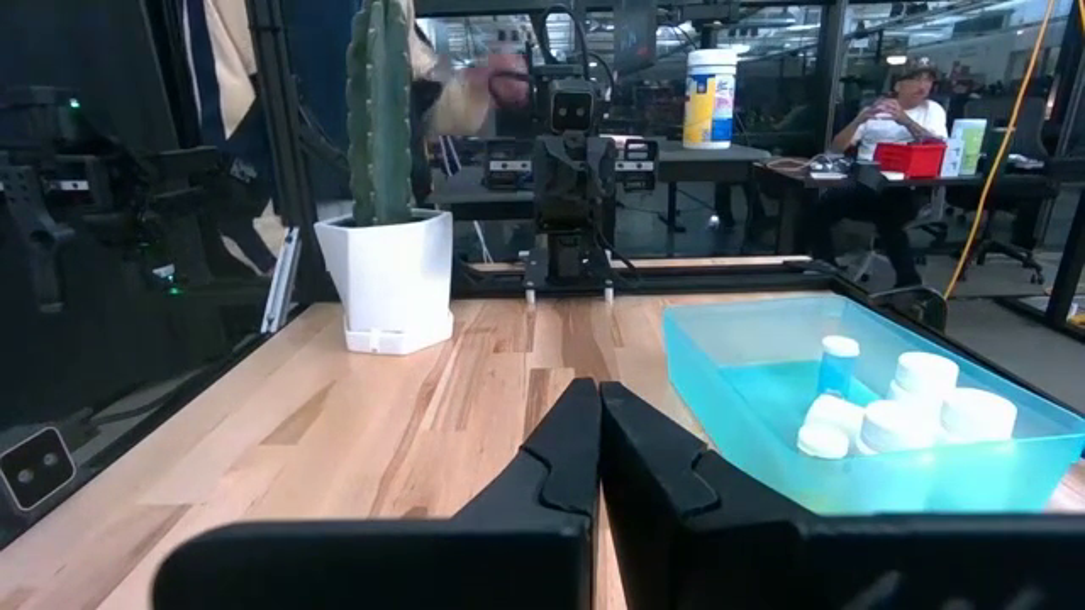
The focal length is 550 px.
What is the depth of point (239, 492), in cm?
39.0
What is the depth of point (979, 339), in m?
2.773
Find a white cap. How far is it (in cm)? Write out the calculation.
Location: (823, 441)
Edges: (797, 441), (848, 441)
Span in pixels = 848 - 797 = 51 px
Physical span ≈ 2.9 cm
Depth = focal length * physical span / span in pixels = 550 * 2.9 / 51 = 31.3 cm
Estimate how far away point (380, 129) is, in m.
0.560
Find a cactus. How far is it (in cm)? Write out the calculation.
Location: (378, 51)
Edges: (348, 113), (409, 113)
Span in pixels = 409 - 348 = 61 px
Physical span ≈ 6.2 cm
Depth = focal length * physical span / span in pixels = 550 * 6.2 / 61 = 55.9 cm
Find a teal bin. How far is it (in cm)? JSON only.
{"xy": [743, 346], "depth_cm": 55.2}
